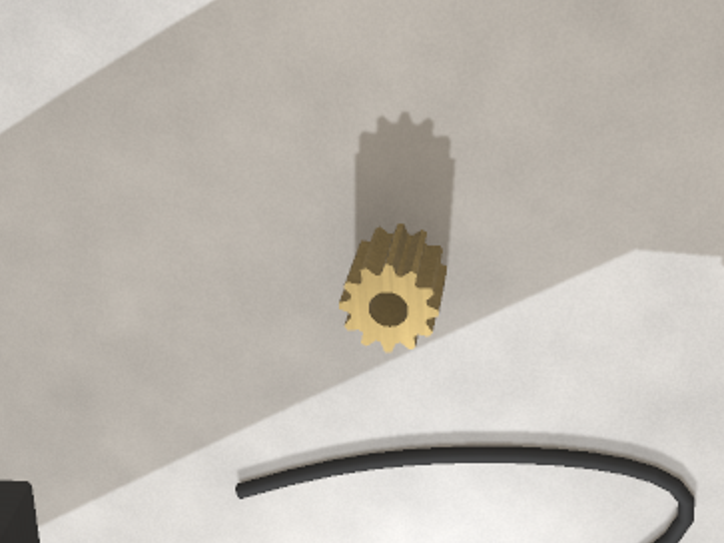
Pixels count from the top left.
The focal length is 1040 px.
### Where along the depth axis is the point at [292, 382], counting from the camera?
11.3 inches

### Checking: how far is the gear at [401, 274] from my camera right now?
9.5 inches

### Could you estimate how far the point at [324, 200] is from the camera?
10.2 inches

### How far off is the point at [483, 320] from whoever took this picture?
10.6 inches

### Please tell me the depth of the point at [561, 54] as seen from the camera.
9.2 inches

